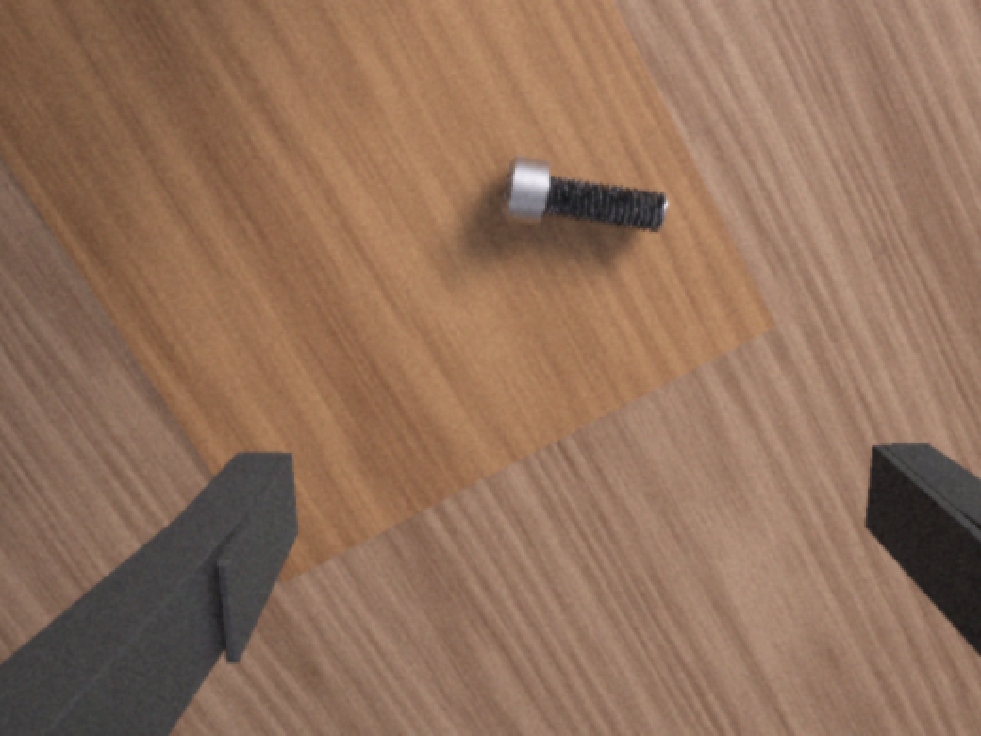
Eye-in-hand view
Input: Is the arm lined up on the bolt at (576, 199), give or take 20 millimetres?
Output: Nope
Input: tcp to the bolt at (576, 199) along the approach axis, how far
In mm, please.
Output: 147 millimetres
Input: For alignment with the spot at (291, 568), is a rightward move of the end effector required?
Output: Nope
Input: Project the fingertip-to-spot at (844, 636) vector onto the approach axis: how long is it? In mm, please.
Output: 163 millimetres
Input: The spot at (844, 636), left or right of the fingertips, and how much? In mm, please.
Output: Right: 136 millimetres
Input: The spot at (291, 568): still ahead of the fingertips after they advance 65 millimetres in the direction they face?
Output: Yep
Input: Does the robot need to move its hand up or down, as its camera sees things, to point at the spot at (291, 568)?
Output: Down
